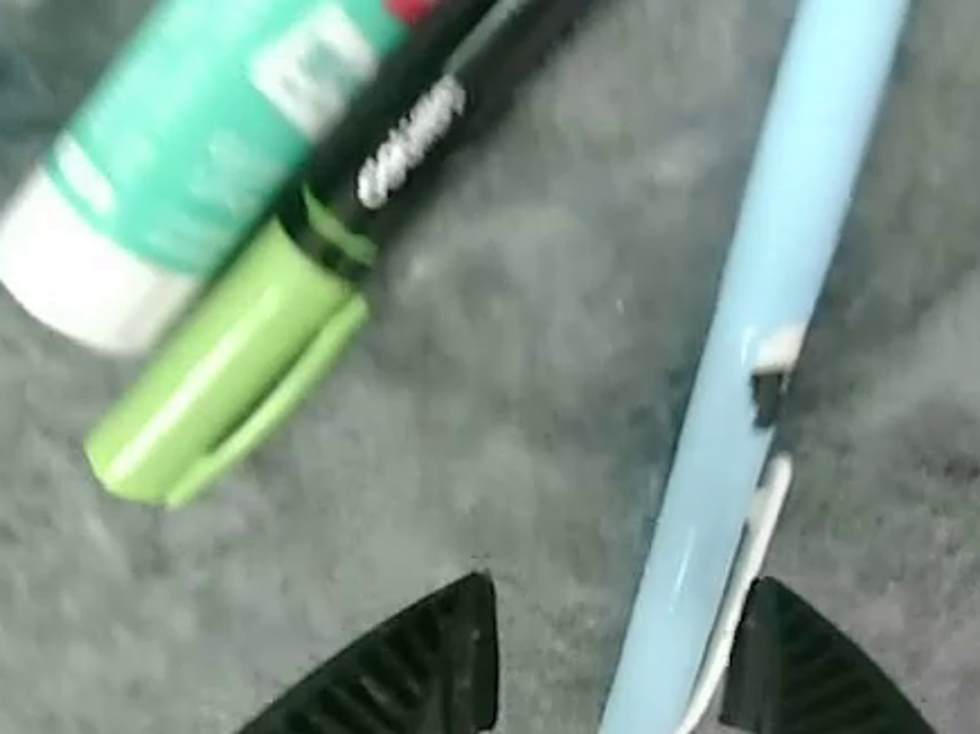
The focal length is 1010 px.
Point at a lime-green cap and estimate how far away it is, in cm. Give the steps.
Location: (273, 327)
Edges: (173, 336), (277, 426)
Size in pixels = √((277 − 173)² + (426 − 336)²) = 138 px
Real size ≈ 1.5 cm
Depth = focal length × real size / size in pixels = 1010 × 1.5 / 138 = 11.0 cm
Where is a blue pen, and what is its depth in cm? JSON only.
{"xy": [728, 482], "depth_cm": 12.3}
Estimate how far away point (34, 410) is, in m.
0.13
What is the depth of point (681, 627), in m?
0.13
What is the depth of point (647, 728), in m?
0.14
